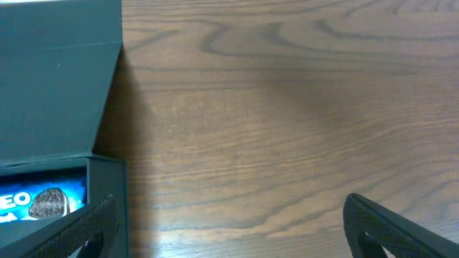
the Oreo packet side-to-side offset from the jaws: left: 0.196 m
forward fingertip travel left to the Oreo packet: 0.112 m
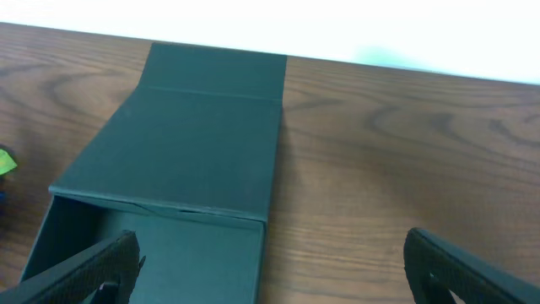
the green box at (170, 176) side-to-side offset from the jaws: left: 0.096 m
forward fingertip travel left to the green box: 0.160 m
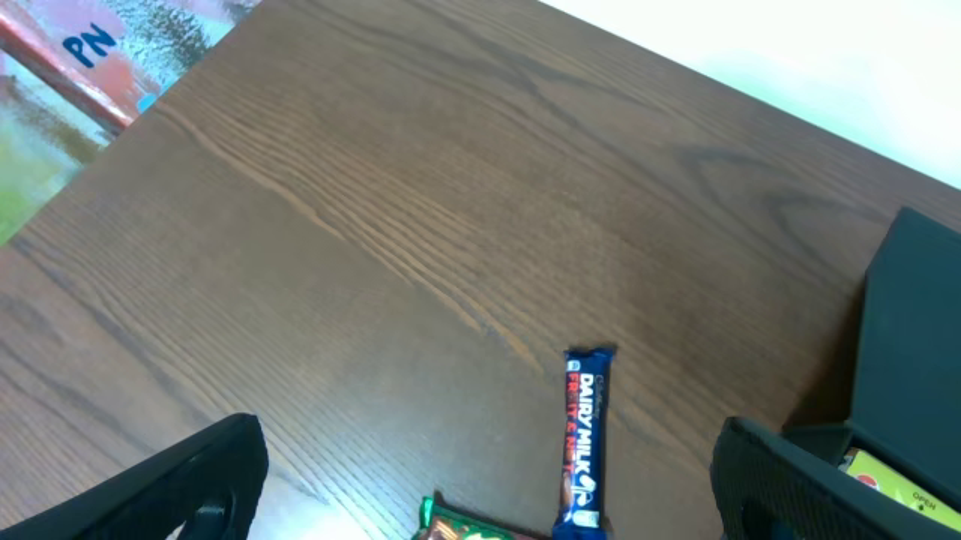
the blue wrapper side-to-side offset from the jaws: right: 0.079 m
forward fingertip travel left to the blue wrapper: 0.221 m
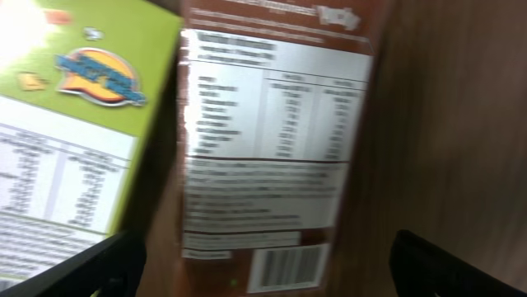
the green snack box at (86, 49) side-to-side offset from the jaws: left: 0.057 m
forward fingertip travel left to the green snack box: 0.020 m
